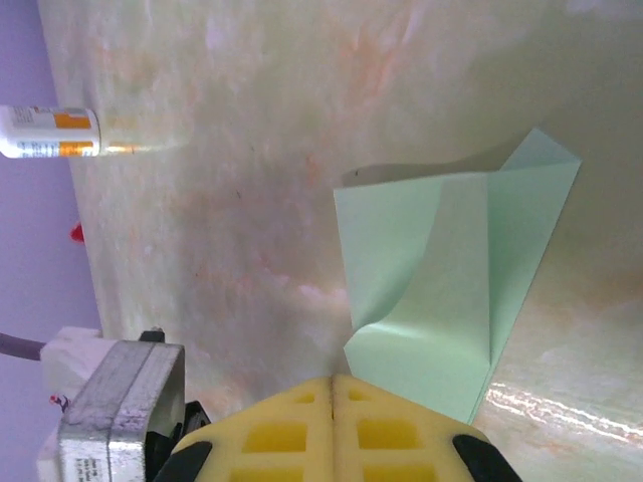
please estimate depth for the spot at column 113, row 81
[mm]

358 mm

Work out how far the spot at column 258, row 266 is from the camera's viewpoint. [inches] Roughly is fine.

9 in

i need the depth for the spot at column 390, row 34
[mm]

130 mm

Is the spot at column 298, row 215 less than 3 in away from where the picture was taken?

no

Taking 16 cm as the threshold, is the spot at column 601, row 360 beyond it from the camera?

no

